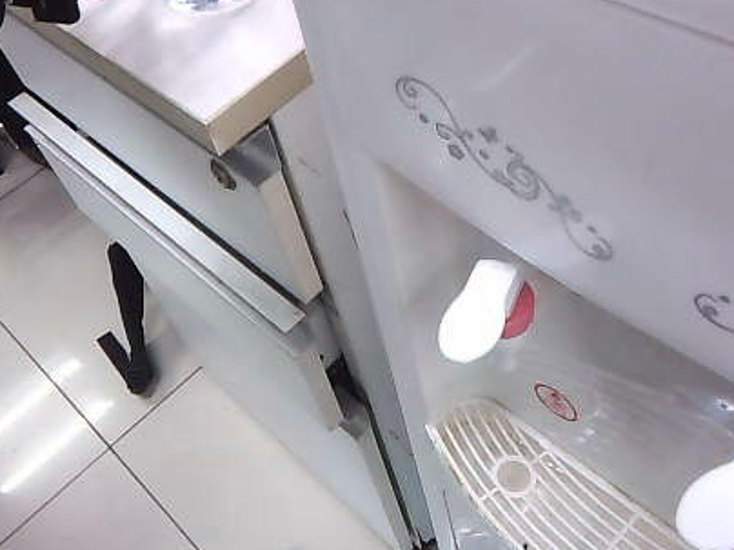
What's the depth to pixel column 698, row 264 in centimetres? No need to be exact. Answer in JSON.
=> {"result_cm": 21}
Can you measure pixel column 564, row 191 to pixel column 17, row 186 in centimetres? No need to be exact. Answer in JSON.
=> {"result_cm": 170}
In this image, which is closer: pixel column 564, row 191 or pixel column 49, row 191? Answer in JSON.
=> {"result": "pixel column 564, row 191"}
